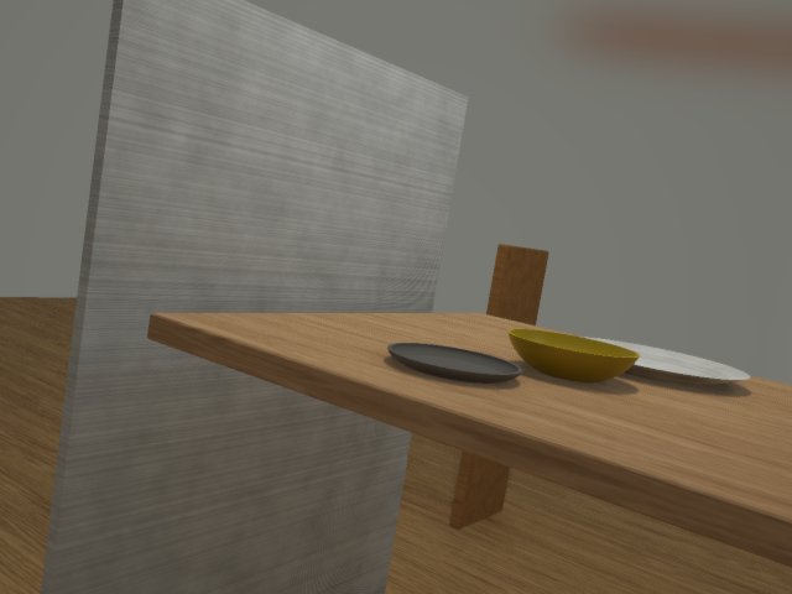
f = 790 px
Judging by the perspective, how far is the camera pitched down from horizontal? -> 6°
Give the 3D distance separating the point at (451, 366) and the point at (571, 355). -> 5 in
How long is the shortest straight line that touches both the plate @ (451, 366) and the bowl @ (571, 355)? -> 1 in
